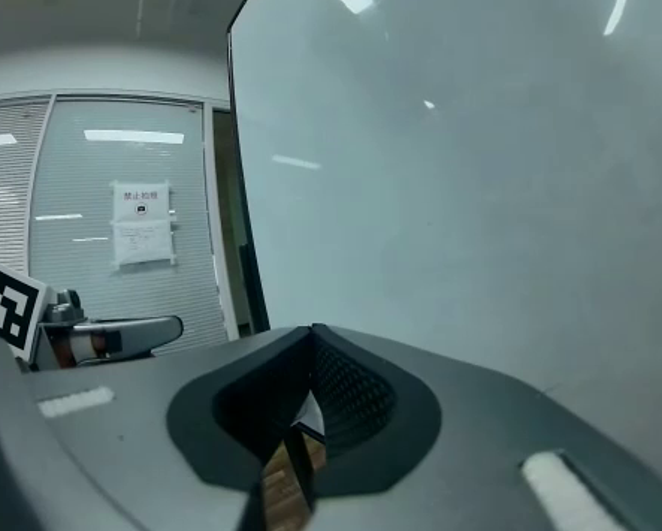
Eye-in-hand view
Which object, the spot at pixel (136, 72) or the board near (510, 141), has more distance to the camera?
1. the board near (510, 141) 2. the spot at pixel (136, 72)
2

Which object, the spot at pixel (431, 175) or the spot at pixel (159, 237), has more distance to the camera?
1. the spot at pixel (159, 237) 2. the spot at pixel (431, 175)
1

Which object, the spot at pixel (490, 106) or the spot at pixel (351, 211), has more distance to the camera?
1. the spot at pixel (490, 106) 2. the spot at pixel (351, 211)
2

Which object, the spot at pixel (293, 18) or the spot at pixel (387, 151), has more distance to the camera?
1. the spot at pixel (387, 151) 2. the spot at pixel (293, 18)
2

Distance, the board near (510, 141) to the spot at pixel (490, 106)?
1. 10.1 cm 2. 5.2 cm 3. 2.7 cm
3

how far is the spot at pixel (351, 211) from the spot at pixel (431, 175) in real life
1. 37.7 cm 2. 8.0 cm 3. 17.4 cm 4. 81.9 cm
2

